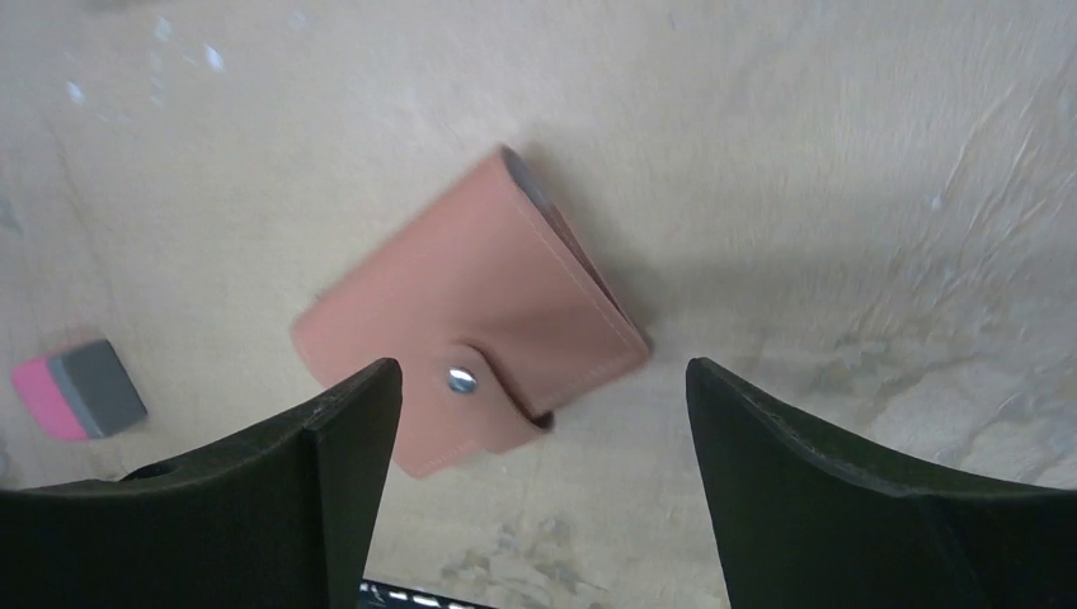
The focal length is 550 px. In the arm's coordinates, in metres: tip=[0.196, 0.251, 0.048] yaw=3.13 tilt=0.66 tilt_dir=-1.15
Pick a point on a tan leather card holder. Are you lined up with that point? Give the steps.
Tan leather card holder: at (470, 324)
Going straight down, the gripper lands at: (557, 352)
Error right in the picture ~ -0.027 m
Error up in the picture ~ 0.007 m
Picture right, in the arm's axes = (cos(yaw), sin(yaw)) = (cos(3.13), sin(3.13)) = (-1.000, 0.012)
Picture up, in the arm's axes = (-sin(yaw), cos(yaw)) = (-0.012, -1.000)
Move = error right * picture right + error up * picture up = -0.027 * (-1.000, 0.012) + 0.007 * (-0.012, -1.000) = (0.027, -0.007) m
New position = tip + move = (0.196, 0.251) + (0.027, -0.007) = (0.223, 0.244) m
Length of the move = sqrt(0.027**2 + (-0.007)**2) = 0.028 m
Lined up (within 0.02 m)? 0.028 >= 0.02, so no
